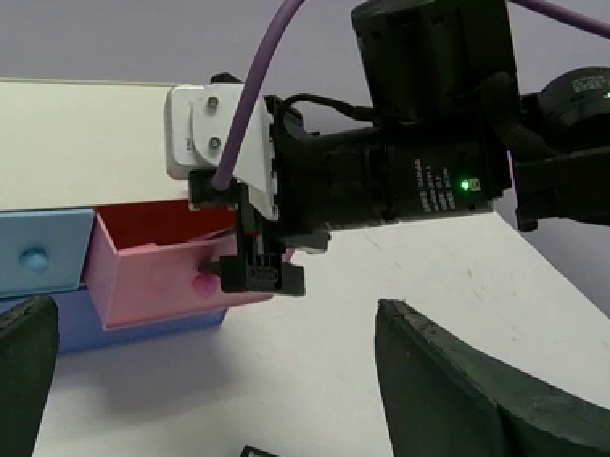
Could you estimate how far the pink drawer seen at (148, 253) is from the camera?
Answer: 41.1 cm
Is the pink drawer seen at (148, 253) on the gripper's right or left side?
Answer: Left
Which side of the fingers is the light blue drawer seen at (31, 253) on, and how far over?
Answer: Left by 13.5 cm
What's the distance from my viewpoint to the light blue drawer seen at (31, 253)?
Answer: 43.0 cm
